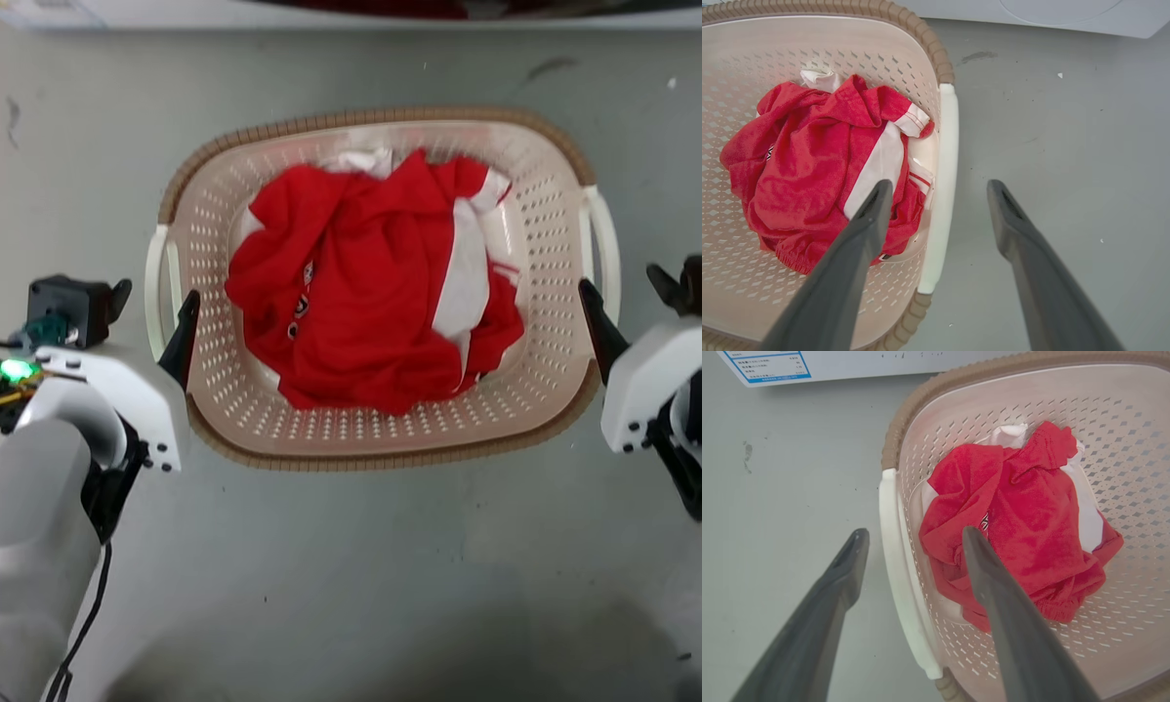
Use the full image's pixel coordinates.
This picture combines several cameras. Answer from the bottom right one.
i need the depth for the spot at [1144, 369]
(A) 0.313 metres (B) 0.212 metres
(B)
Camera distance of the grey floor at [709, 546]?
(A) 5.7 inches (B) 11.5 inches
(B)
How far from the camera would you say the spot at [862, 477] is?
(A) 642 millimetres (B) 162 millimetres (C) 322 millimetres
(C)
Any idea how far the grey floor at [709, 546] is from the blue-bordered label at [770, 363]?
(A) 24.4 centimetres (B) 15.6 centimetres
(A)
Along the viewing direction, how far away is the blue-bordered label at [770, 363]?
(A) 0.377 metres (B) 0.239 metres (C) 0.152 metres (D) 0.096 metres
(B)
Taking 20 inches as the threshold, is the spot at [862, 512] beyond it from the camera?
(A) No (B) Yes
(A)
